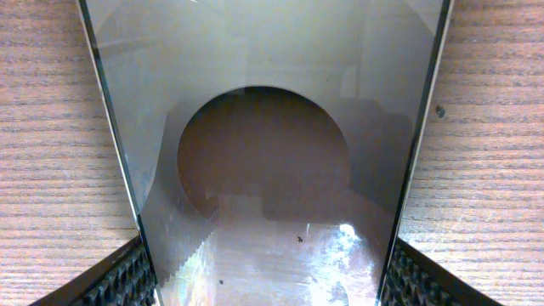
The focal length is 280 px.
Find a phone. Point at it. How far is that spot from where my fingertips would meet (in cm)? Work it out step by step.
Where the fingertips would meet: pixel (271, 251), depth ≈ 9.5 cm
Phone: pixel (267, 93), depth ≈ 6.8 cm
Ahead = object depth - fingertip depth = 6.8 - 9.5 = -2.7 cm
Right of the fingertips ≈ -0.1 cm
Down from the fingertips ≈ -4.9 cm
Straight-line distance = √(ahead² + right² + down²) = √((-2.7)² + (-0.1)² + (-4.9)²) = 5.6 cm
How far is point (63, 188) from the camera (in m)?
0.087
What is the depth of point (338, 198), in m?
0.081
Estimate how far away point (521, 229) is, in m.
0.091
